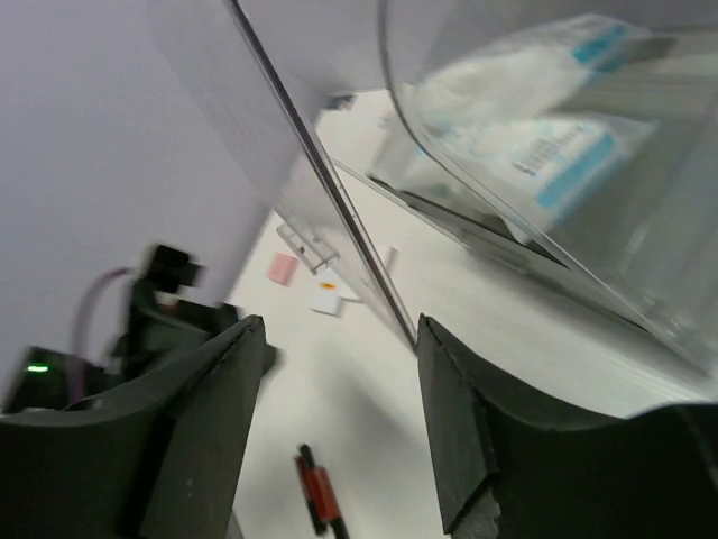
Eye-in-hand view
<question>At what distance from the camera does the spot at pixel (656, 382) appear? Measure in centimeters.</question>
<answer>30.6 cm.</answer>
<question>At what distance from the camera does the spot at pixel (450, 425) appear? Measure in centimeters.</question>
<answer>9.7 cm.</answer>
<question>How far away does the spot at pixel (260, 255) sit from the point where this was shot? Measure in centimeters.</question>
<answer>91.3 cm.</answer>
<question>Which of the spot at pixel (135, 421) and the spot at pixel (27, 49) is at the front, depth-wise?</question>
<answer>The spot at pixel (135, 421).</answer>
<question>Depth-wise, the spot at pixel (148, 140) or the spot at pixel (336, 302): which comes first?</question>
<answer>The spot at pixel (336, 302).</answer>
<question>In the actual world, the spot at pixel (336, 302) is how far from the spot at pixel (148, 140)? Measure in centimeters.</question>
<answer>51.3 cm.</answer>
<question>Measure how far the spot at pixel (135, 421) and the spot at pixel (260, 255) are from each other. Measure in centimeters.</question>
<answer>86.9 cm.</answer>
